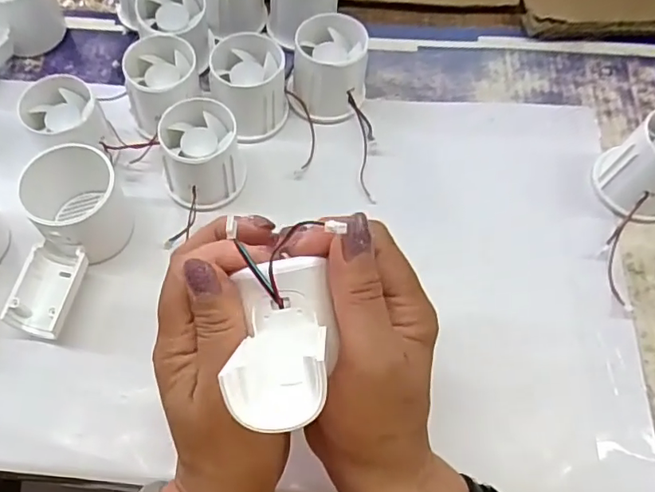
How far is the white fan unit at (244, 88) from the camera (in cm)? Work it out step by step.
Edges: (248, 32), (249, 144)
Real size ≈ 8.0 cm
Apparent size = √((249 - 248)² + (144 - 32)²) = 112 px
Focal length ≈ 540 px
Depth = focal length × real size / apparent size = 540 × 8.0 / 112 = 38.6 cm
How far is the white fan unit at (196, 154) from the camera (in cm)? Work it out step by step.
Edges: (201, 97), (201, 210)
Real size ≈ 7.7 cm
Apparent size = 210 - 97 = 113 px
Depth = focal length × real size / apparent size = 540 × 7.7 / 113 = 36.8 cm
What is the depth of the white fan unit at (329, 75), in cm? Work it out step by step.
Edges: (329, 12), (329, 123)
Real size ≈ 8.0 cm
Apparent size = 123 - 12 = 111 px
Depth = focal length × real size / apparent size = 540 × 8.0 / 111 = 38.9 cm
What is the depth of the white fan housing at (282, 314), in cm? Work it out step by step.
Edges: (300, 221), (274, 434)
Real size ≈ 8.1 cm
Apparent size = √((300 - 274)² + (434 - 221)²) = 215 px
Depth = focal length × real size / apparent size = 540 × 8.1 / 215 = 20.3 cm
